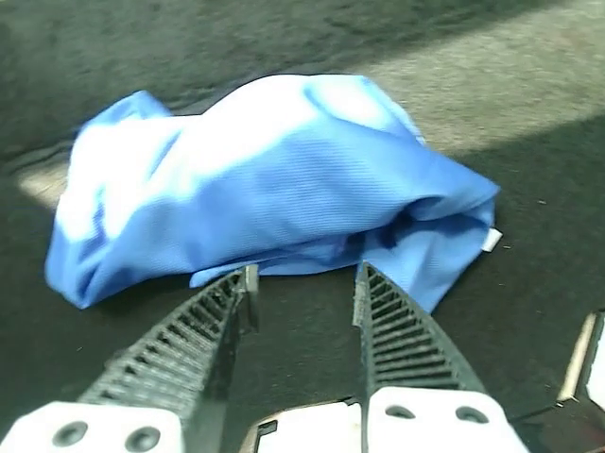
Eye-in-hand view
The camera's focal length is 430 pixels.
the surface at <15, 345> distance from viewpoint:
28 cm
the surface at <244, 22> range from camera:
27 cm
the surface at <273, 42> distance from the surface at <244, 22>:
2 cm
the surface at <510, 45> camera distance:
27 cm
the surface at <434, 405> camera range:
8 cm
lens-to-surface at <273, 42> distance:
27 cm
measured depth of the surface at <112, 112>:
27 cm
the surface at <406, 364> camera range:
9 cm
